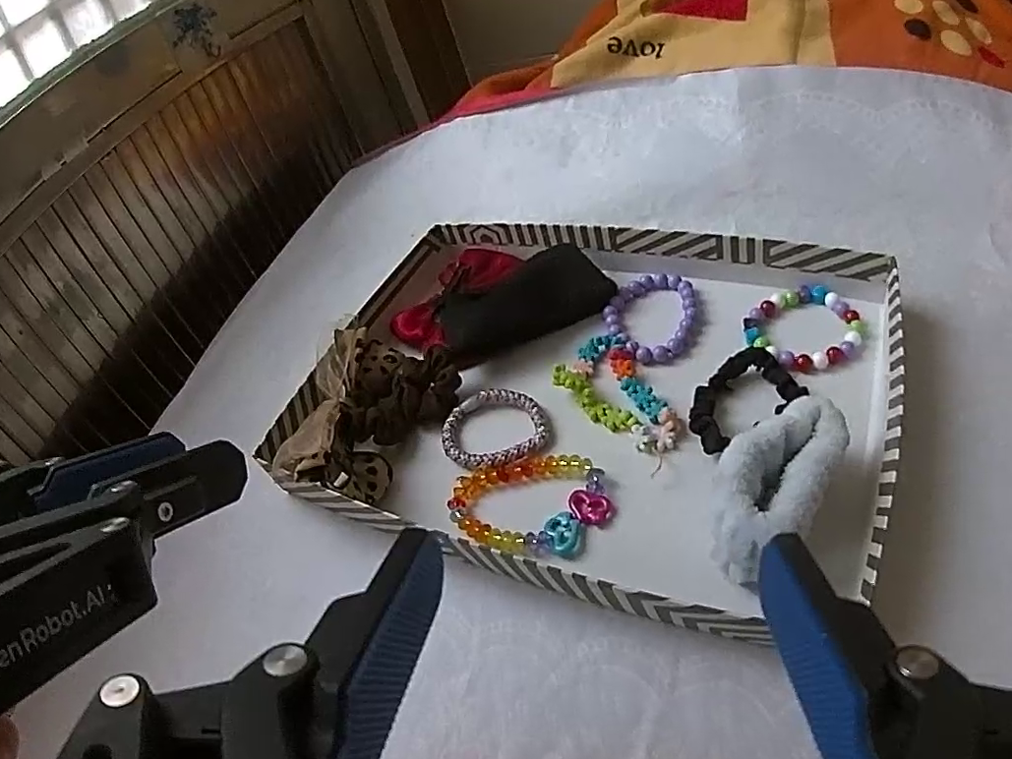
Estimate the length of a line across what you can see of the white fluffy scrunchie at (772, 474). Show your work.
Real size ≈ 4.4 cm
Edges: (718, 461), (818, 507)
Size in the image = sqrt((818 - 718)^2 + (507 - 461)^2) = 110 px
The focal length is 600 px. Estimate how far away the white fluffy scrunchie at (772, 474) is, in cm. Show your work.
Depth = focal length * real size / size in the image = 600 * 4.4 / 110 = 24.0 cm
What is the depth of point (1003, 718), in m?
0.062
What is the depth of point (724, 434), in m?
0.305
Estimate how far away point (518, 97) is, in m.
0.515
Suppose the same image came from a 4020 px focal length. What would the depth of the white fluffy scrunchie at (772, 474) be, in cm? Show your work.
Depth = focal length * real size / size in the image = 4020 * 4.4 / 110 = 160.8 cm
